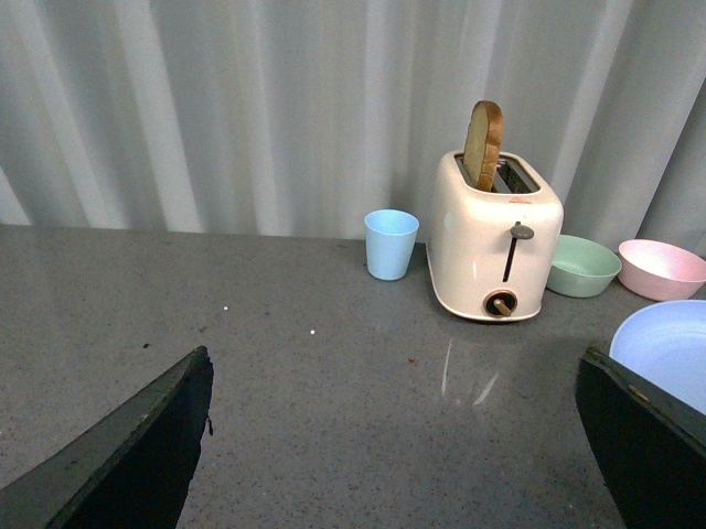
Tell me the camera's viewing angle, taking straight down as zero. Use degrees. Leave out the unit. 60
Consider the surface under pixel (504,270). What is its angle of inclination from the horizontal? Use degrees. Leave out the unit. 86
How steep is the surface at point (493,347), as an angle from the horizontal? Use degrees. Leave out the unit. 0
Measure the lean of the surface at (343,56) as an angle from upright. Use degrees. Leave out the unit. 3
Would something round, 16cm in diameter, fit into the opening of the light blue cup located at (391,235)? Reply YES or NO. NO
